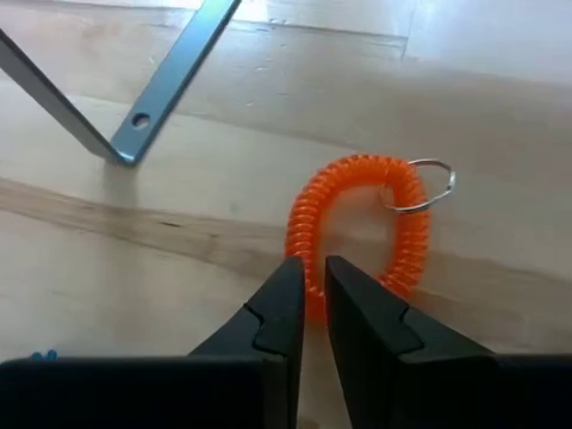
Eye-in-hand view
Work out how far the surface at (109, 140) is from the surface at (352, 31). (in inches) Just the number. 4.4
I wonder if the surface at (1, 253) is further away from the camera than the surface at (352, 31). no
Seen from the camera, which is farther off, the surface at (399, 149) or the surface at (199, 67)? surface at (199, 67)
